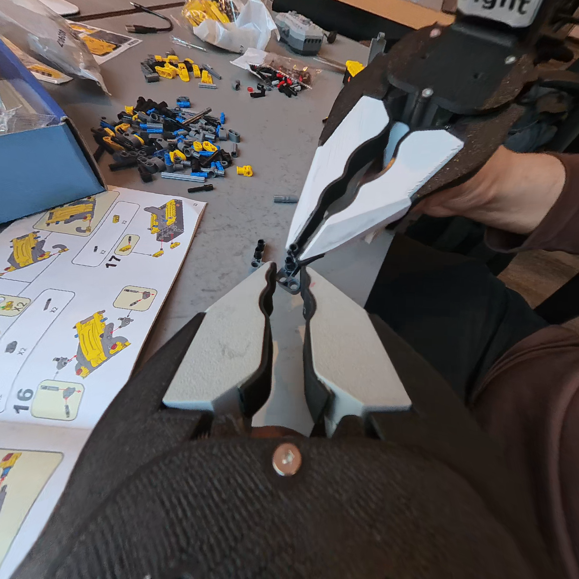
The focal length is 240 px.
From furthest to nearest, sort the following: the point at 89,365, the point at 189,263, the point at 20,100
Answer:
the point at 20,100 → the point at 189,263 → the point at 89,365

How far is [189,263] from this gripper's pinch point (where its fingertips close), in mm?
85

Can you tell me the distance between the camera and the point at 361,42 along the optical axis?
0.580 m

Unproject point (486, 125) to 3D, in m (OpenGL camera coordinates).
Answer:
(0.100, 0.083, -0.123)

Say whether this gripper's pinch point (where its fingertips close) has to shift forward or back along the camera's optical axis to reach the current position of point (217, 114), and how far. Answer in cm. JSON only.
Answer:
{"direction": "forward", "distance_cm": 15.6}

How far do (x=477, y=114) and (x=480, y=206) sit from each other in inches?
3.71

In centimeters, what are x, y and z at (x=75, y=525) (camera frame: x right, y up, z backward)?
(-3.9, -4.3, -4.4)

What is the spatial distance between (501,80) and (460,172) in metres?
0.053

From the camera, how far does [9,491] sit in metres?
0.094

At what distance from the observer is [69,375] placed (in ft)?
0.422

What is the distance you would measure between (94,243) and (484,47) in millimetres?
272

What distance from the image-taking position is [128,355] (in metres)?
0.138

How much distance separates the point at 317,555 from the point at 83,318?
0.169 meters

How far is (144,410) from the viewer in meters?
0.062

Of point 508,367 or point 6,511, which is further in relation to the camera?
point 508,367

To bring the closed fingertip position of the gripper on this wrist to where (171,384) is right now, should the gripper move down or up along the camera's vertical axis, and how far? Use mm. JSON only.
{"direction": "down", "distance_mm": 42}

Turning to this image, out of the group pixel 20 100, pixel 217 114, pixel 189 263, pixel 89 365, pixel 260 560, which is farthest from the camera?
pixel 217 114

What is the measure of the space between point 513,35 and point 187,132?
271 mm

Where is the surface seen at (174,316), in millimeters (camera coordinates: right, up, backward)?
(-78, -18, -165)

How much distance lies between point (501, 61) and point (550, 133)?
1.008 metres

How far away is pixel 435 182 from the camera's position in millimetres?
121

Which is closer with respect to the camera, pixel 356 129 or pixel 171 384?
pixel 171 384

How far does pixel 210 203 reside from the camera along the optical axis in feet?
0.738

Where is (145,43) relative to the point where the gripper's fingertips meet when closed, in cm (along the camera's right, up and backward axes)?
(-22.7, 37.2, -23.0)

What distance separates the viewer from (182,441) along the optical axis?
56mm

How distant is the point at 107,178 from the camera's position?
221 millimetres

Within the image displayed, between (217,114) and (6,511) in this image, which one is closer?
(6,511)
